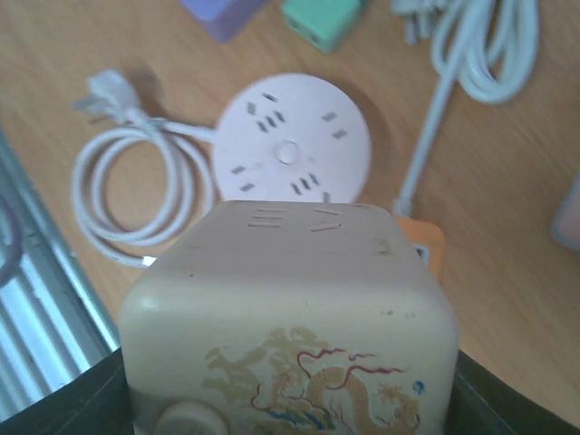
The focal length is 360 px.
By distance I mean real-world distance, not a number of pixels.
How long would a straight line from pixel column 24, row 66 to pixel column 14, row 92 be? Around 0.023 m.
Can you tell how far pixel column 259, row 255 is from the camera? Looks like 0.071 m.
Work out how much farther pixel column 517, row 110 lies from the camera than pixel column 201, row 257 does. 0.160 m farther.
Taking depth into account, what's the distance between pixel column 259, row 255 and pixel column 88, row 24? Roughly 0.305 m in a straight line.
